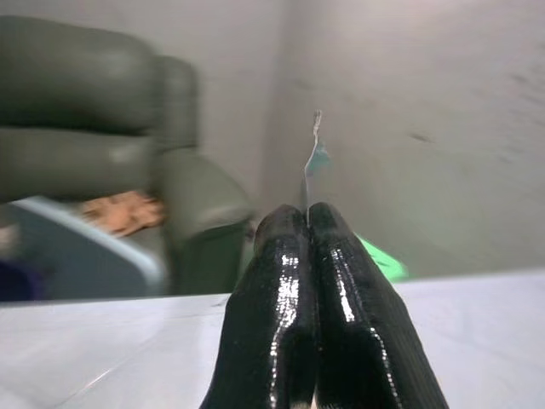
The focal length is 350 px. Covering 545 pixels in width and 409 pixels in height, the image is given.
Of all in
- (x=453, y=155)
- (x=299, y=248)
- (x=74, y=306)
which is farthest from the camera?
(x=453, y=155)

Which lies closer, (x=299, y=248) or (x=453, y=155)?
(x=299, y=248)

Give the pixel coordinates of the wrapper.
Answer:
[314,158]

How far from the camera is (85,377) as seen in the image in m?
0.239

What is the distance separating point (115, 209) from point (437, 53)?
96.2 centimetres

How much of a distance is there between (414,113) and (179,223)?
651 millimetres

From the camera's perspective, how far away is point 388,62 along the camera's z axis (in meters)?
0.897

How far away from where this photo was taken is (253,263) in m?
0.071

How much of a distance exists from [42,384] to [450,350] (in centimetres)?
34.5

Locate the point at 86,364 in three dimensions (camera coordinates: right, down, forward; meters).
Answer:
(-0.133, 0.119, 0.249)

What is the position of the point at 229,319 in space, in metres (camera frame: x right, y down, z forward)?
(-0.008, 0.022, 0.062)

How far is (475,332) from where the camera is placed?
0.367 m

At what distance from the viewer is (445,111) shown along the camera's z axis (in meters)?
0.796

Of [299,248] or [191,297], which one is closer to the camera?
[299,248]

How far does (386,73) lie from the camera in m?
0.901

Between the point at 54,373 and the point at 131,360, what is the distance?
49 mm

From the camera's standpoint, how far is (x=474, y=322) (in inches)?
15.09

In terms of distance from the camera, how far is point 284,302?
0.198 feet
